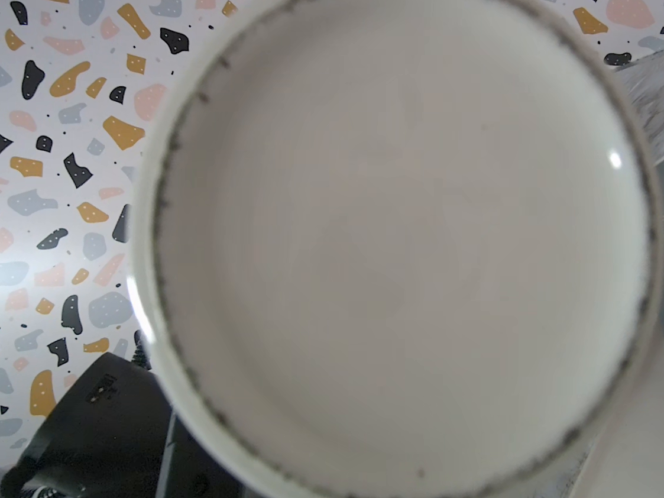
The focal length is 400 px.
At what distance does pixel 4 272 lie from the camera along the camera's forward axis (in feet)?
2.299

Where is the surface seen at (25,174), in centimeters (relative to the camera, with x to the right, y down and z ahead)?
(-43.2, -10.3, 68.4)

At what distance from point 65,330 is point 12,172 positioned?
0.229 metres

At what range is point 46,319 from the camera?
2.335ft

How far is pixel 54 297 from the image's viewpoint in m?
0.708

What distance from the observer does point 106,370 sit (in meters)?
0.211

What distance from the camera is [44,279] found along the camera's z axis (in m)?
0.704

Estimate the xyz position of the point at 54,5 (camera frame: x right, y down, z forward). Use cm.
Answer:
(-38.2, -32.4, 65.3)

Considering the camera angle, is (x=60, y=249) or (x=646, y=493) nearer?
(x=646, y=493)

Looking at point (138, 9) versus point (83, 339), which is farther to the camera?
point (83, 339)

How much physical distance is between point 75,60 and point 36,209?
21.2 centimetres

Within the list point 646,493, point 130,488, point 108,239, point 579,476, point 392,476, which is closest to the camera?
point 392,476

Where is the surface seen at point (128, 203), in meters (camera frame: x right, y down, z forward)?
(-0.301, -0.067, 0.691)

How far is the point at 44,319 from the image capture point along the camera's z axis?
0.712 m

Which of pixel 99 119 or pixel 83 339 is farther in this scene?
pixel 83 339

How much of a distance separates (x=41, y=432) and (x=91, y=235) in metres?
0.554

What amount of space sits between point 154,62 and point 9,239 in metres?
0.320

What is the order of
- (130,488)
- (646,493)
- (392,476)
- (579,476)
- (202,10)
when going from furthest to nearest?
(202,10)
(579,476)
(646,493)
(130,488)
(392,476)

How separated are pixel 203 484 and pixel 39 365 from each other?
27.36 inches

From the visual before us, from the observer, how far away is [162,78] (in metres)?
0.667

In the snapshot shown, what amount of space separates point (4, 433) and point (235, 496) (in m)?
0.760

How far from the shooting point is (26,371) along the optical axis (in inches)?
28.39

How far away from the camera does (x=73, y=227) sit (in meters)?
0.695
